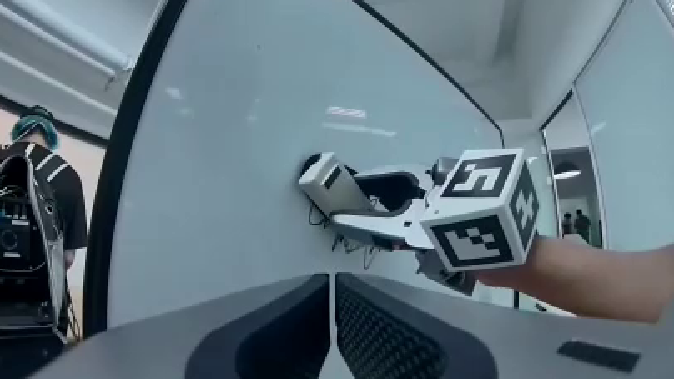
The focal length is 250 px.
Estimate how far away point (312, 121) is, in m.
0.329
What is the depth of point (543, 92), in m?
2.137
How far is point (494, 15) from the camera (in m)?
2.208
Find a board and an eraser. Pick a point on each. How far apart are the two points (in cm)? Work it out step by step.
Board: at (234, 149), depth ~ 25.4 cm
Eraser: at (321, 179), depth ~ 27.3 cm
Gap across the image ~ 9.6 cm
Depth gap = 27.3 - 25.4 = 1.9 cm
Distance = sqrt(gap across the image**2 + depth gap**2) = sqrt(9.6**2 + 1.9**2) = 9.8 cm
